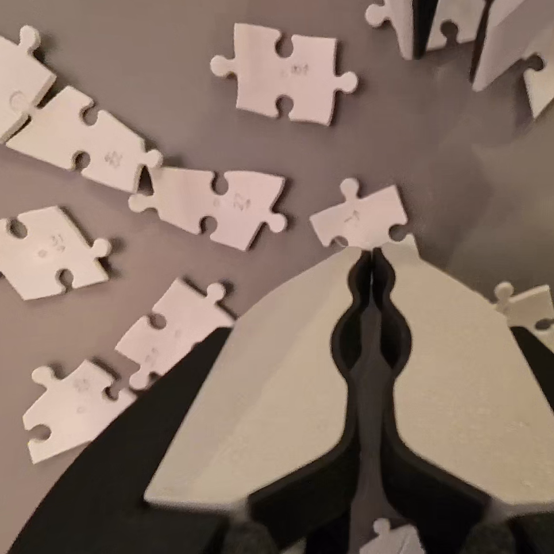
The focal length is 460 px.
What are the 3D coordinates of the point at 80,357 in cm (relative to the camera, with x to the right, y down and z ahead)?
(-6.0, 2.6, 16.5)

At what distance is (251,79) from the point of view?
14.5cm

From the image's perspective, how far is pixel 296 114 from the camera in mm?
143

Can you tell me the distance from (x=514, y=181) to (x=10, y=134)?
152 millimetres

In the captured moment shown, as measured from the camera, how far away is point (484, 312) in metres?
0.09

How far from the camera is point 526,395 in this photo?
0.07 meters

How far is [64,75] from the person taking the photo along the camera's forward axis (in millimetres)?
156

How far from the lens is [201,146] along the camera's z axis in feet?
0.50

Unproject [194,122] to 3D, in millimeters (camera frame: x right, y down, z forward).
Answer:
(-23, -47, 151)

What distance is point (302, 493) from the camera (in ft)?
0.22

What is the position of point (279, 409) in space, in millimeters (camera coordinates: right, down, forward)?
(1, 22, 78)

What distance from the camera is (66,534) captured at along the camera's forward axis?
0.215 feet

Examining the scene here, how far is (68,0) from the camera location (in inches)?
6.04
